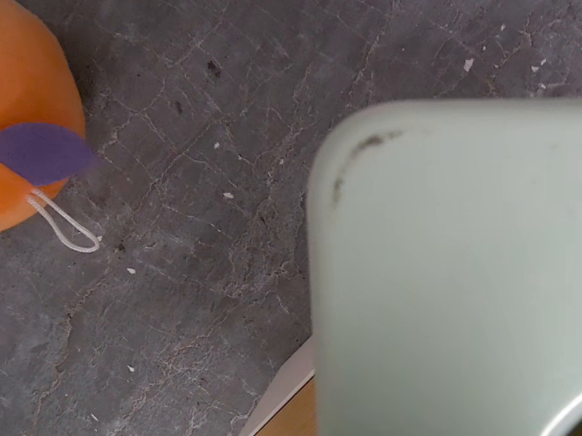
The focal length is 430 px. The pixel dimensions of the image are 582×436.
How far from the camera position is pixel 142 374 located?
0.29 meters

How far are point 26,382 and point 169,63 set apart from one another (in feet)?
0.66

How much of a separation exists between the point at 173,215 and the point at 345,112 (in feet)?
0.37

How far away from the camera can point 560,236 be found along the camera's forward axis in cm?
5.4

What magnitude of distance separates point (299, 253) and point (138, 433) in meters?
0.15

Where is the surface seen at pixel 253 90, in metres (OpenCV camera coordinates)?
(-0.017, -0.064, 0.260)

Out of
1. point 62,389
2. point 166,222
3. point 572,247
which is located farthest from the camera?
point 62,389

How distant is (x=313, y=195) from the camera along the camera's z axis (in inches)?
2.44

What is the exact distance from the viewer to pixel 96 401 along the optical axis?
11.69 inches

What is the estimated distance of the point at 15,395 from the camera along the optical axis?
0.31 meters

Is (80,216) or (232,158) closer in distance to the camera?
(232,158)

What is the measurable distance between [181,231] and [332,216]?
0.23 meters

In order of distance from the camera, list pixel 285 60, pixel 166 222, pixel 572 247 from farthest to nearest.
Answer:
pixel 166 222, pixel 285 60, pixel 572 247

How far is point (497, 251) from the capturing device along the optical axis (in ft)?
0.18

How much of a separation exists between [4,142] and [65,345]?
134 mm

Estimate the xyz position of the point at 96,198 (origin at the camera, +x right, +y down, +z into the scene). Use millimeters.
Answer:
(-105, -8, 284)

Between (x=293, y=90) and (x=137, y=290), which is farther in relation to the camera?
(x=137, y=290)

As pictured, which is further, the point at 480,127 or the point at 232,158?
the point at 232,158

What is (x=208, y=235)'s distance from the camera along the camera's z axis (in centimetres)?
27.2

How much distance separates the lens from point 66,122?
232 millimetres

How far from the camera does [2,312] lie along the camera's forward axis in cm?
30.3

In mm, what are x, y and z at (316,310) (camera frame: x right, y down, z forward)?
(4, 12, 62)

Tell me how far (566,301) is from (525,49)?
218mm
